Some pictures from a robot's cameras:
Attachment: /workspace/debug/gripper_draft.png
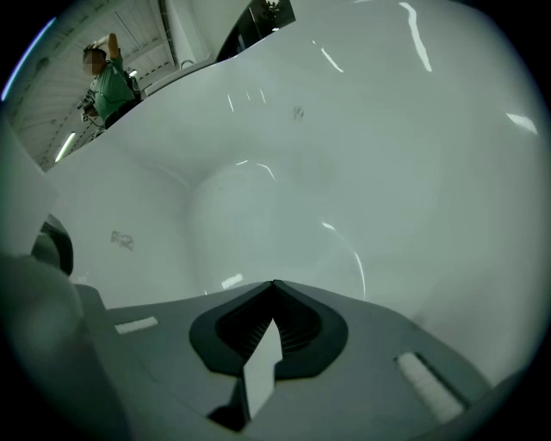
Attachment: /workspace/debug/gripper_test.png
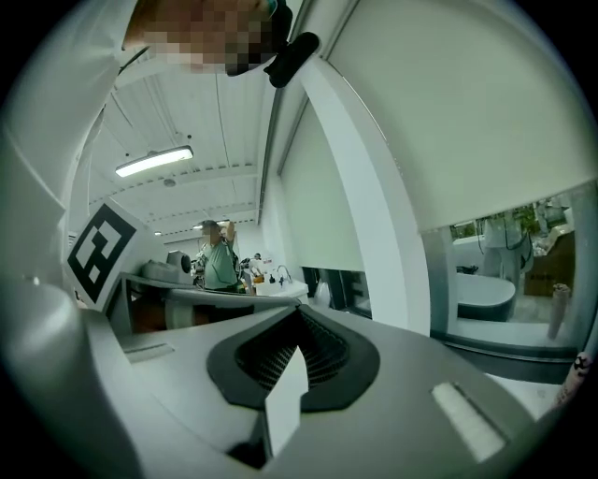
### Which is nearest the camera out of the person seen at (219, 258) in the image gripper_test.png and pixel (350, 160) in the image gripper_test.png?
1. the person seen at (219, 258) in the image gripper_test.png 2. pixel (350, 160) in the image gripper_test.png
2. pixel (350, 160) in the image gripper_test.png

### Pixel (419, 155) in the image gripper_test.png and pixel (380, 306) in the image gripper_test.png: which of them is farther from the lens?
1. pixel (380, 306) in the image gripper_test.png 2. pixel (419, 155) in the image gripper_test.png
1. pixel (380, 306) in the image gripper_test.png

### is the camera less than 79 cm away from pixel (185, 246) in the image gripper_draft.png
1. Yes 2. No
1. Yes

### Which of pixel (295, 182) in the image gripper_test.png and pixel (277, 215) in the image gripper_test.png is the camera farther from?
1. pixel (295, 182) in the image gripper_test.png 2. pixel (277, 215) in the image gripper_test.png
2. pixel (277, 215) in the image gripper_test.png

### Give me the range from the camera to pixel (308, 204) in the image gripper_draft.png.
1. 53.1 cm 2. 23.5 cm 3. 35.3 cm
3. 35.3 cm

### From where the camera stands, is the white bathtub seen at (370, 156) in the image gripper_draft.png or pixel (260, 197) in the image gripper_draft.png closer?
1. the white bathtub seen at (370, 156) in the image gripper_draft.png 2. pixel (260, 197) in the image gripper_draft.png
1. the white bathtub seen at (370, 156) in the image gripper_draft.png

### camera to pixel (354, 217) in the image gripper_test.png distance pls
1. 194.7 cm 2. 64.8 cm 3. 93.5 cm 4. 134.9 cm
2. 64.8 cm

